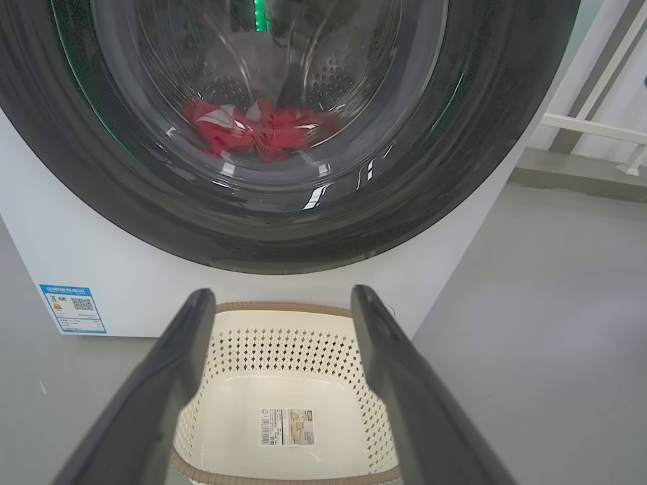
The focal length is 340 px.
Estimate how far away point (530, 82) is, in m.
0.28
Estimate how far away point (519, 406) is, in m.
0.56
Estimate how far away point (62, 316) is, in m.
0.52
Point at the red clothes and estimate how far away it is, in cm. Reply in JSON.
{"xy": [258, 129], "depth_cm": 43.1}
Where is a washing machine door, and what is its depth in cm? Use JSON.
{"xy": [56, 167], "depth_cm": 32.9}
